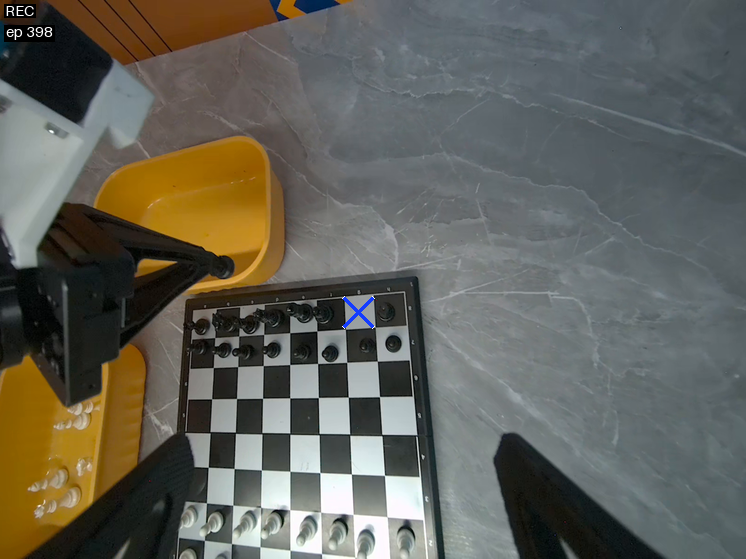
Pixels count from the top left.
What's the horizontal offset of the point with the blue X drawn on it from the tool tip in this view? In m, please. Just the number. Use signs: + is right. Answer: +0.020
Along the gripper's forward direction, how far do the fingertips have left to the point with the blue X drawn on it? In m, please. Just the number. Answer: 0.217
